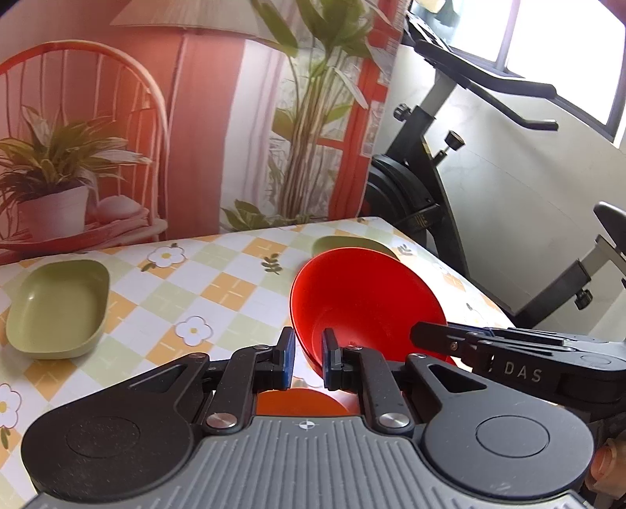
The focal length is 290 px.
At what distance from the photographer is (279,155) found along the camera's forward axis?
594 mm

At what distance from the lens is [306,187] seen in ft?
2.253

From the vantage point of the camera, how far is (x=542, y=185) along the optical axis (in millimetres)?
704

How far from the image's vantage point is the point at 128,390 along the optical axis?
0.210ft

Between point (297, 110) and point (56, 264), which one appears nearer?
point (56, 264)

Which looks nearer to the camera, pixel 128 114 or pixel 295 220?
pixel 128 114

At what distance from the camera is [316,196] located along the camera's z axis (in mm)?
717

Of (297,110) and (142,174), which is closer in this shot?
(142,174)

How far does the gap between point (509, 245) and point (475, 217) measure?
0.544ft

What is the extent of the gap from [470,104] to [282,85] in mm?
731

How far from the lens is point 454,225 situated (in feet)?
2.408

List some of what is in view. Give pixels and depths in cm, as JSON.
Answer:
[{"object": "checked counter", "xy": [219, 290], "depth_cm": 37.8}, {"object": "red bowl", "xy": [364, 298], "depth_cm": 22.4}]

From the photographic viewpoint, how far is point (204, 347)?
304 millimetres

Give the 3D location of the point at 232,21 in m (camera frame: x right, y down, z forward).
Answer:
(-0.120, -0.393, 0.339)

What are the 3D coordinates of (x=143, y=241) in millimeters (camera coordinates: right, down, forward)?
(-325, -46, 517)

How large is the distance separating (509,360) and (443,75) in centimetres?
78.0

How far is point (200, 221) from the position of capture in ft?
1.908

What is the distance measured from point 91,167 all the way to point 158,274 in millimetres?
232
